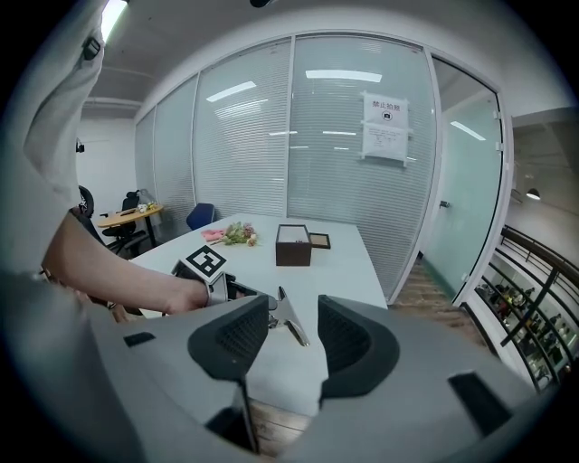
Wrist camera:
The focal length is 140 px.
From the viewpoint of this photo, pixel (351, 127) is 75.8 centimetres away.
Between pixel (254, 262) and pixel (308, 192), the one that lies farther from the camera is pixel (308, 192).
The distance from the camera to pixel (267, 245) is 64.4 centimetres.
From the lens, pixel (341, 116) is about 74.8 centimetres away.
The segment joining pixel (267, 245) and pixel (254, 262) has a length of 14.6 centimetres.
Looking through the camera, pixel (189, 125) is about 108.6 centimetres away.
